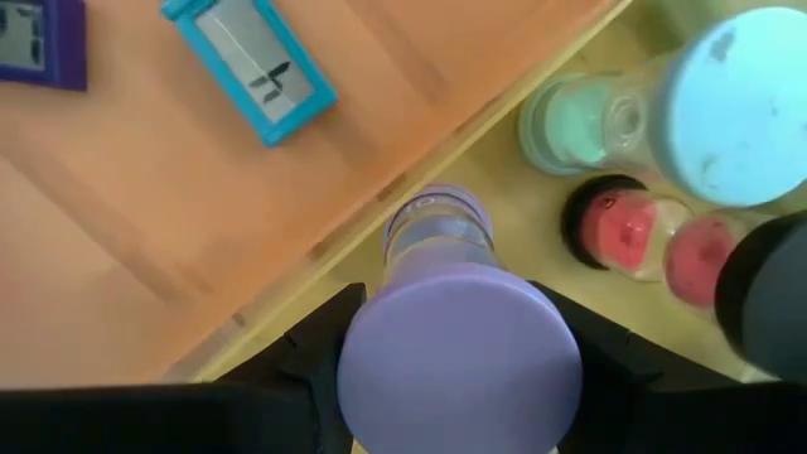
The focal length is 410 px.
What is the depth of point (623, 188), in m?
0.18
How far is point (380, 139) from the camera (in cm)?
18.1
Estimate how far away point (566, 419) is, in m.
0.07
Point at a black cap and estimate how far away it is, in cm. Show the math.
Position in the image: (760, 298)
Endpoints: (761, 225), (761, 367)
Size in pixels = 367 - 225 = 142 px
True size ~ 3.6 cm
Distance from the camera = focal length * true size / size in pixels = 410 * 3.6 / 142 = 10.4 cm
